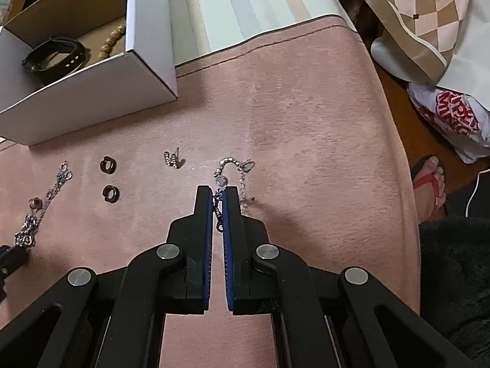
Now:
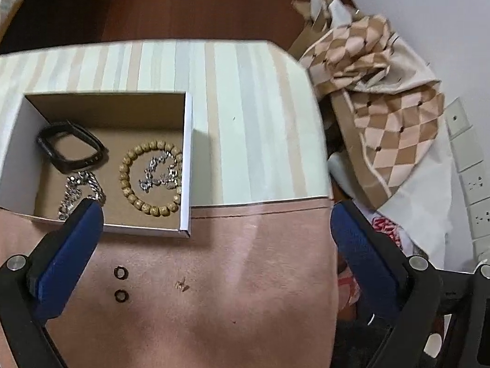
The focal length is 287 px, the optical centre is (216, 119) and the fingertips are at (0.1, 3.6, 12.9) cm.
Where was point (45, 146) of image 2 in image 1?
[29, 64]
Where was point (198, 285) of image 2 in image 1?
[197, 155]
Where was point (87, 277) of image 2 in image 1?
[74, 184]
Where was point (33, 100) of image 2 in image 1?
[12, 29]
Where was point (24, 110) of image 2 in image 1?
[4, 39]
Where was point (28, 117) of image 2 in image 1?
[10, 45]
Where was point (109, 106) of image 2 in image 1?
[77, 4]
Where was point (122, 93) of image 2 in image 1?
out of view
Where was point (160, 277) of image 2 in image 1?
[151, 156]
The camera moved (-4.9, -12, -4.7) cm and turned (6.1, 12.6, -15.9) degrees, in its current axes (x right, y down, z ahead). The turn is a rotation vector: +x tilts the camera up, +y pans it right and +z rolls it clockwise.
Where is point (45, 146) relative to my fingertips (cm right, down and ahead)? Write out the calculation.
Same point in image 1: (29, 64)
Lens distortion: too large to triangulate
Estimated depth ≈ 25.8 cm
Right of the camera ≈ -17.6 cm
Down from the camera ≈ 2.8 cm
Offset = (right, down, depth) − fingertips = (-17.6, 2.8, 25.8) − (0.1, 3.6, 12.9) = (-17.7, -0.8, 12.9) cm
Between the fingers? no
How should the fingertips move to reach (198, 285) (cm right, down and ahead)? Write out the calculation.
Same point in image 1: (197, 155)
Lens distortion: too large to triangulate
Estimated depth ≈ 23.5 cm
Right of the camera ≈ -1.6 cm
Down from the camera ≈ 15.4 cm
Offset = (right, down, depth) − fingertips = (-1.6, 15.4, 23.5) − (0.1, 3.6, 12.9) = (-1.7, 11.8, 10.6) cm
Between the fingers? no
